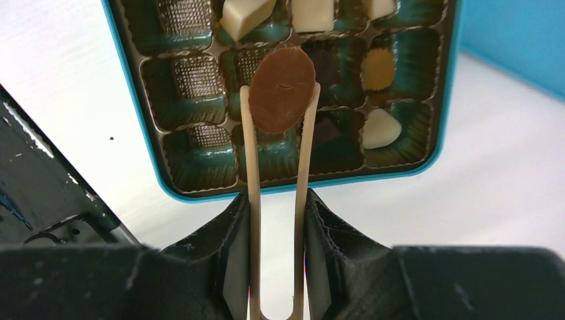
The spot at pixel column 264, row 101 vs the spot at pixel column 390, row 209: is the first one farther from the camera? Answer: Nope
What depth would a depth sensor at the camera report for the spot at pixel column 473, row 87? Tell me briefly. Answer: It's roughly 22.9 cm from the lens.
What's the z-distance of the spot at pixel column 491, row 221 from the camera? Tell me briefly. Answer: Depth: 29.2 cm.
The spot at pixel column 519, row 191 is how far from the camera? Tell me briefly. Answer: Close to 27.8 cm.
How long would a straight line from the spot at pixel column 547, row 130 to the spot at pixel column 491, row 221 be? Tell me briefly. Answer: Around 9.9 cm, point to point.
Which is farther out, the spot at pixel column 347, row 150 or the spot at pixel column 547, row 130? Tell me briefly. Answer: The spot at pixel column 547, row 130 is the more distant one.
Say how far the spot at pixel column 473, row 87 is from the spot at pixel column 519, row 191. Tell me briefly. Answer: About 12.7 cm.
